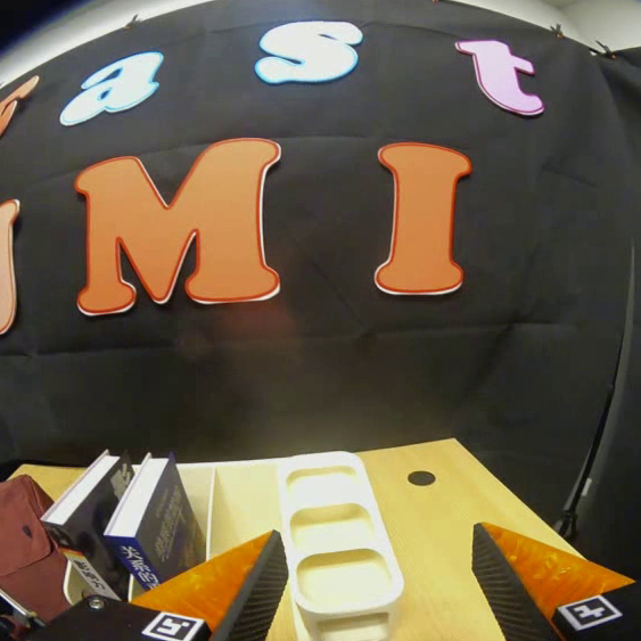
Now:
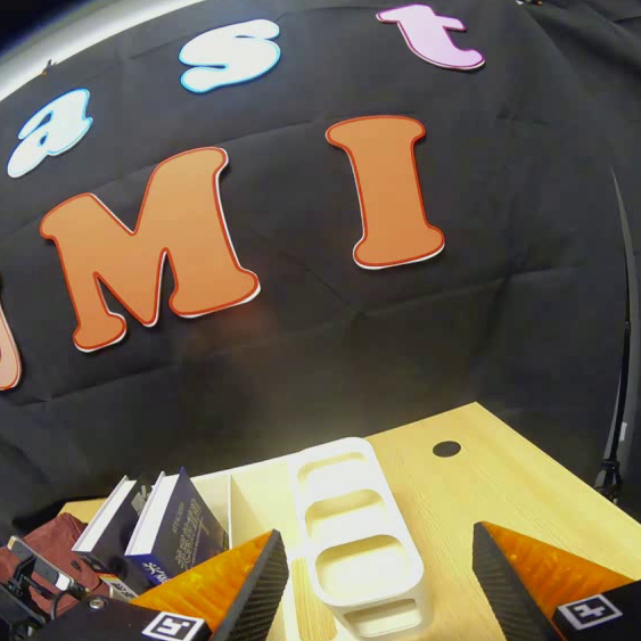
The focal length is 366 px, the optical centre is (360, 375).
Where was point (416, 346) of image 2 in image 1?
[411, 374]
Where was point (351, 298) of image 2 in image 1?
[362, 317]
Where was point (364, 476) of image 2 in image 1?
[352, 490]
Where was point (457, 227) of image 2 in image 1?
[477, 268]
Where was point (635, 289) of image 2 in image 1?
[628, 353]
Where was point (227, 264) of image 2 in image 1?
[252, 258]
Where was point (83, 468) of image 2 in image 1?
[51, 432]
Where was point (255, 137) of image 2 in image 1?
[311, 139]
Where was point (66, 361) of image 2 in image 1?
[63, 320]
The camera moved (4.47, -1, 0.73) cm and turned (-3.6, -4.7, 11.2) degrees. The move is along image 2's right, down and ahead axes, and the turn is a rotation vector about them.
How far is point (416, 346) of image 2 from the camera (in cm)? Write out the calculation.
Match in image 1: (411, 374)
Lens distortion: small
Corrected for the turn = (411, 374) rotated by (3.6, 4.7, -11.2) degrees = (439, 338)
Disparity in x = 439 - 416 = 23 px
Pixels from centre = 439 - 360 = 79 px
Depth = (focal length * move right - pixels from centre * move ahead) / disparity = (366 * 4.47 - 79 * 0.73) / 23 = (1636.02 - 57.67) / 23 = 1578.35 / 23 = 68.6 cm
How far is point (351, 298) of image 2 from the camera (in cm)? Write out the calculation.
Match in image 1: (362, 317)
Lens distortion: too large to triangulate
Estimated depth ≈ 60.7 cm
